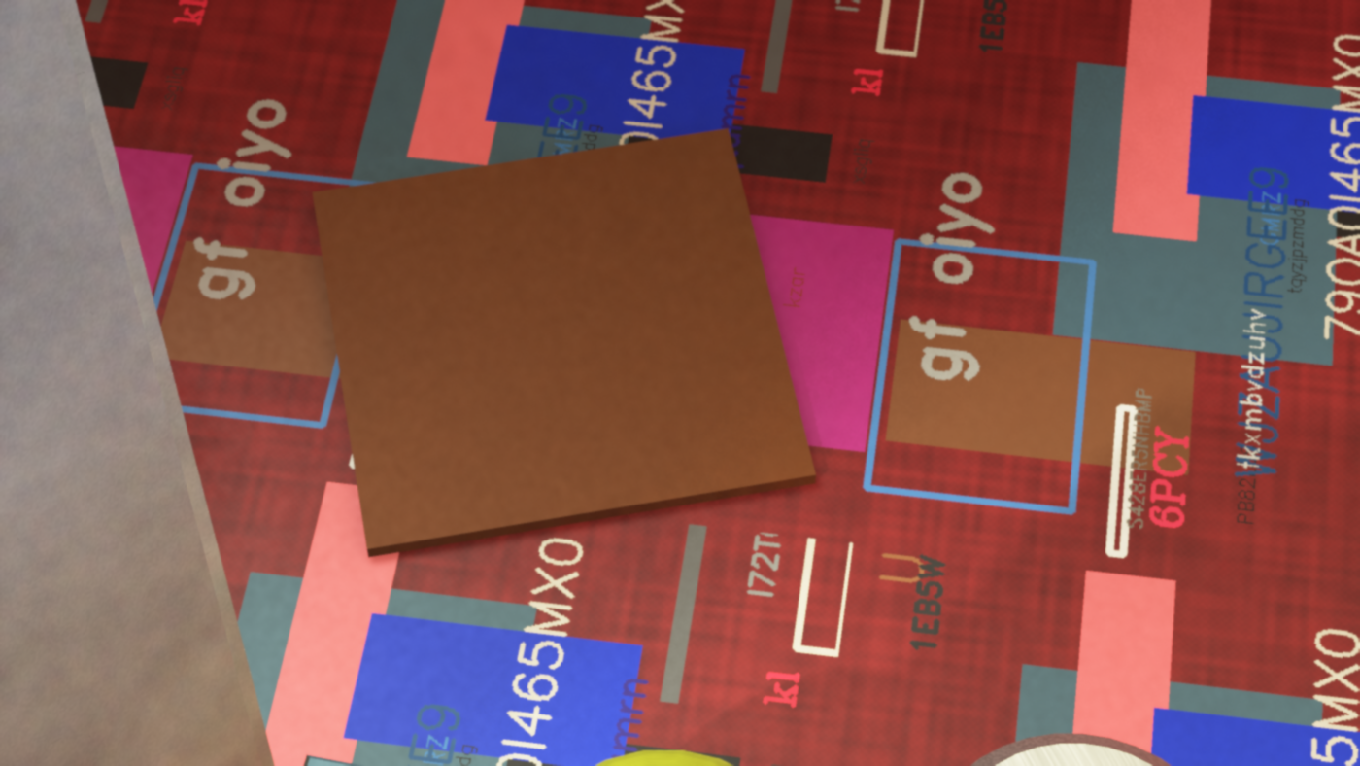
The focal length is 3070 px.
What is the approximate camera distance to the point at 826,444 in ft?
2.316

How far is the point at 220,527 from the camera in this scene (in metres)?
0.695

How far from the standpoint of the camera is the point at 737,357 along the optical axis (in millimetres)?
715

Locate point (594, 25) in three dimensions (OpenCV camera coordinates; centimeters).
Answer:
(-2.2, -9.0, 77.8)

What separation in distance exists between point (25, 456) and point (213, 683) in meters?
0.113

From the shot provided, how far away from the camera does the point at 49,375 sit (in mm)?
489

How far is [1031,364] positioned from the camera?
71.8cm

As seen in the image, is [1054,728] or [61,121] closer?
[61,121]

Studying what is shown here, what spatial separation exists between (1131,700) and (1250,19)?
0.655 feet

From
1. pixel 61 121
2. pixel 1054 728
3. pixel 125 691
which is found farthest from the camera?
pixel 1054 728

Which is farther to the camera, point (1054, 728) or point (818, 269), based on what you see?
point (818, 269)

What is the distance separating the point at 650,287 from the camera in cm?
72.7

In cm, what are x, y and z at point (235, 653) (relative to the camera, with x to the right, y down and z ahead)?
(-8.8, 5.4, 60.8)

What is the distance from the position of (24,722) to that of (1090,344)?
0.287m

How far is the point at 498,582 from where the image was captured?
686 mm

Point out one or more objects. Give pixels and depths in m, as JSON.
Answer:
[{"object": "tile", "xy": [556, 342], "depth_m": 0.718}]

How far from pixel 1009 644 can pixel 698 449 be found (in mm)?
84

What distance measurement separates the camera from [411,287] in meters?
0.728
